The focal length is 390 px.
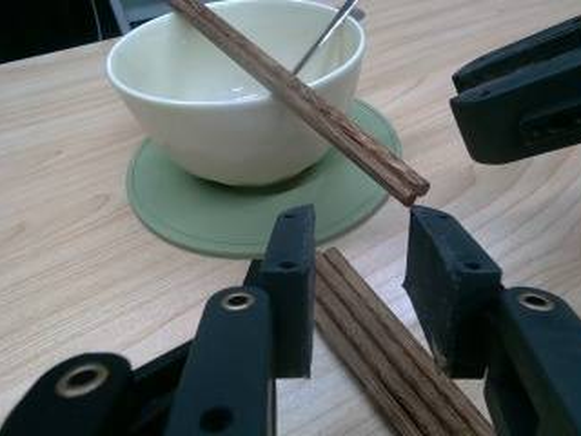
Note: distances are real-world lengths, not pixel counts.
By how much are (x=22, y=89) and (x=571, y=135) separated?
378 mm

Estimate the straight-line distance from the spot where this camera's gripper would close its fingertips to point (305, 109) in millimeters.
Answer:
50

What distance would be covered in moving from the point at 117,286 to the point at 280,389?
9.0 cm

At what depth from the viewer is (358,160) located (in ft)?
0.373

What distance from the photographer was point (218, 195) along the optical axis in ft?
0.695

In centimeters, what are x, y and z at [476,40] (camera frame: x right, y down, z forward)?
(16.3, -15.5, 33.0)

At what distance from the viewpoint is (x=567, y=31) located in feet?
0.355

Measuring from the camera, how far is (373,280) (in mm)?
170

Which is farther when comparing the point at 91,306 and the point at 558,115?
the point at 91,306

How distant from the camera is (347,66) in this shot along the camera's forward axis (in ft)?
0.534

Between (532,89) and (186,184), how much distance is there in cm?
17.3

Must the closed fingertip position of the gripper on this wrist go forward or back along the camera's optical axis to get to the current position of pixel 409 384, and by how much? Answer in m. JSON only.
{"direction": "forward", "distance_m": 0.022}

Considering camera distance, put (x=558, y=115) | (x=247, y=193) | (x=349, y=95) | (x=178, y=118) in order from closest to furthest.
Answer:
(x=558, y=115) → (x=178, y=118) → (x=349, y=95) → (x=247, y=193)

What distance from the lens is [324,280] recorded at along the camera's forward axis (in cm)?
16.6

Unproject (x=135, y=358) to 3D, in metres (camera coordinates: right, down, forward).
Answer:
(-0.060, 0.055, 0.157)

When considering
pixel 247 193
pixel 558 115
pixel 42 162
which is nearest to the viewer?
pixel 558 115

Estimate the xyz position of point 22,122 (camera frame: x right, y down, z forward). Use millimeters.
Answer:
(-190, -68, 293)

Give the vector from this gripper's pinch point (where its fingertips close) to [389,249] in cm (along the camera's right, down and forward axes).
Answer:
(2.7, 0.8, 7.0)

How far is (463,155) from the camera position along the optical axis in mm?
224

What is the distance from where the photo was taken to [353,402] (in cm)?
13.6

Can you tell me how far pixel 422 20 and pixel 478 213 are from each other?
0.263m

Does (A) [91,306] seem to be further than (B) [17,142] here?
No

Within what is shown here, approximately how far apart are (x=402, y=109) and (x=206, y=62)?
5.13 inches

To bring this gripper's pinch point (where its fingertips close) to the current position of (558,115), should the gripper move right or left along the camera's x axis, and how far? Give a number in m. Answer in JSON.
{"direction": "right", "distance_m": 0.052}

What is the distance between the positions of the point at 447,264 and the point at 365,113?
20.3cm

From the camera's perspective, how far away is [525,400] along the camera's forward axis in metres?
0.060
